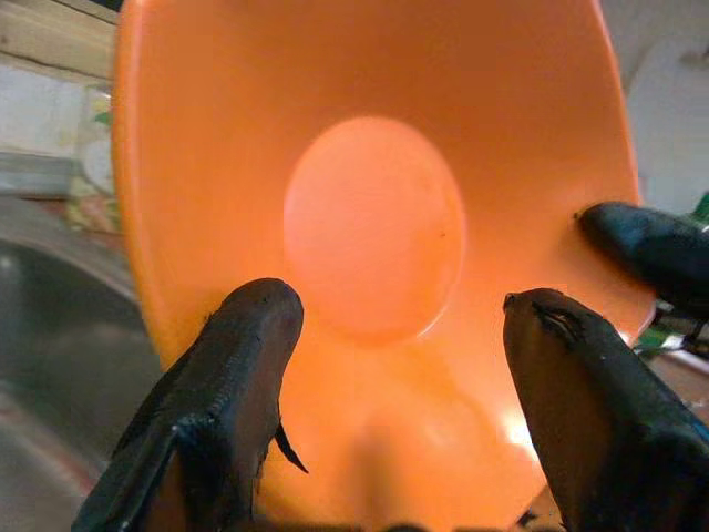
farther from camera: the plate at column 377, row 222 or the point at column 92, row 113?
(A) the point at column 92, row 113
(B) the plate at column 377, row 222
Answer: A
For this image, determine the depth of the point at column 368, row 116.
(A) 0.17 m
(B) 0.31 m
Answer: A
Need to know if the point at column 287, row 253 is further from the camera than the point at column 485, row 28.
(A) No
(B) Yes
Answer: A
